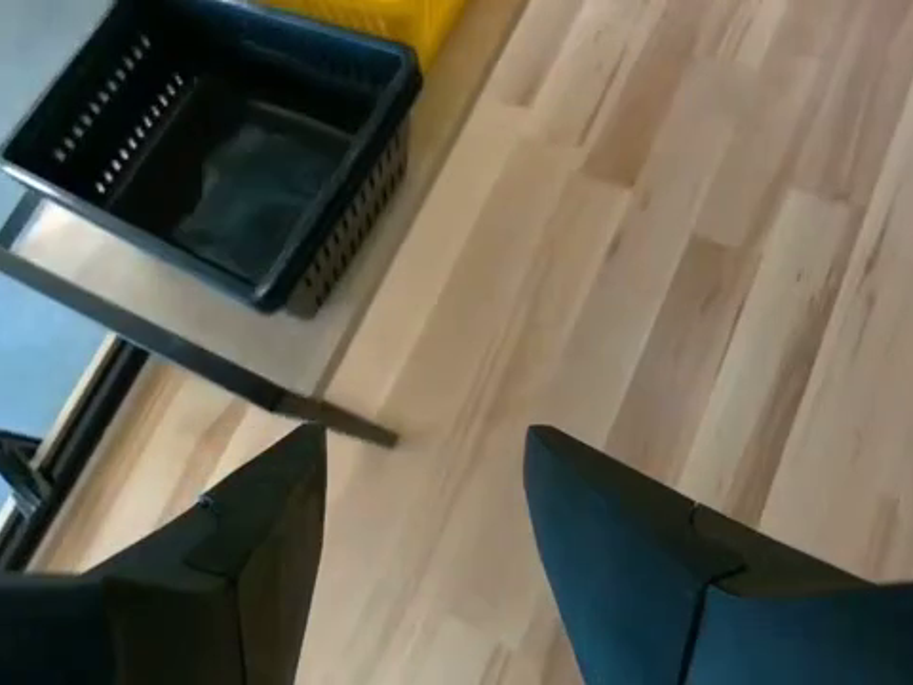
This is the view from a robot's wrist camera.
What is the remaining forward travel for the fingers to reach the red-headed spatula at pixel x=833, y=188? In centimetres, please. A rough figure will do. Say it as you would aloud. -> can't see any red-headed spatula
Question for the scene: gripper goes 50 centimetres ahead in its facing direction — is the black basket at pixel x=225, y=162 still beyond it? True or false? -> false
